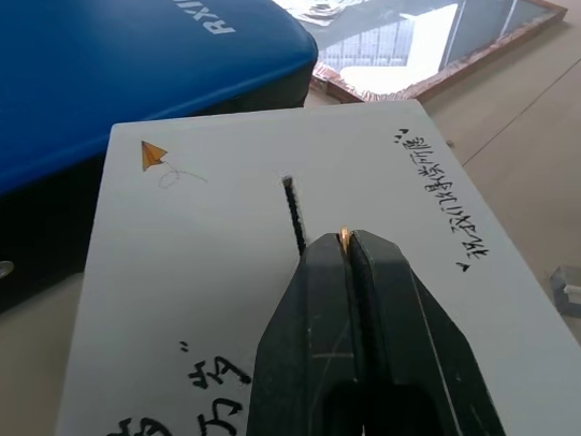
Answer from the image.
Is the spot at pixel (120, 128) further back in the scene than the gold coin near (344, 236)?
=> yes
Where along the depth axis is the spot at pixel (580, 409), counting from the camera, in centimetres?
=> The spot at pixel (580, 409) sits about 9.2 centimetres away.
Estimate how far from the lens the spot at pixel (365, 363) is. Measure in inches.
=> It's about 2.4 inches away.
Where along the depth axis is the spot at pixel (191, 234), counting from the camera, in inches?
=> 4.7 inches or so.
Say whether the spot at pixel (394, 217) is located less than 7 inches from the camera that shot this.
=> yes
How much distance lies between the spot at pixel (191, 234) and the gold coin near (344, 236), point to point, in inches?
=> ~1.7 inches
